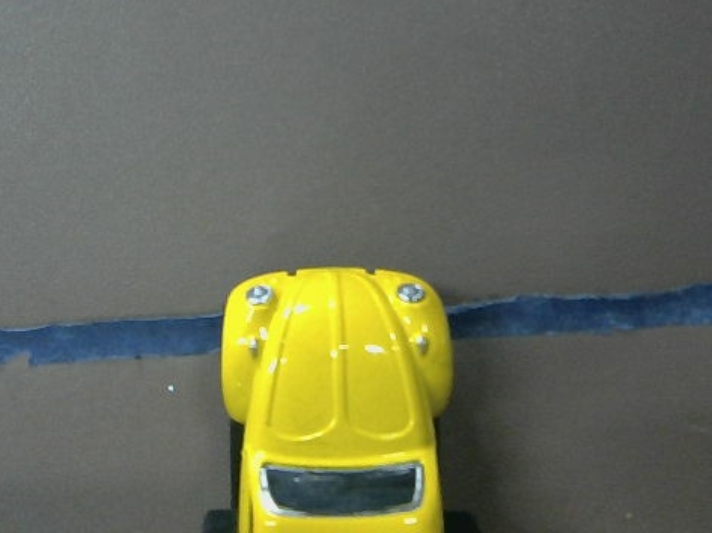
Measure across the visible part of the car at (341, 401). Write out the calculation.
Actual span ≈ 4.5 cm
Edge pixels: (223, 396), (444, 407)
Span in the image = sqrt((444 - 223)^2 + (407 - 396)^2) = 221 px
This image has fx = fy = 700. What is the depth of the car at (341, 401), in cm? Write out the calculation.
Distance = focal length * actual span / span in the image = 700 * 4.5 / 221 = 14.3 cm
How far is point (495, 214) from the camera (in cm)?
16.6
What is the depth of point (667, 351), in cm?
16.3
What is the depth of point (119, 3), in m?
0.173
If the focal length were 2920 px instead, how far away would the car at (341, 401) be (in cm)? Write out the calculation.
Distance = focal length * actual span / span in the image = 2920 * 4.5 / 221 = 59.5 cm
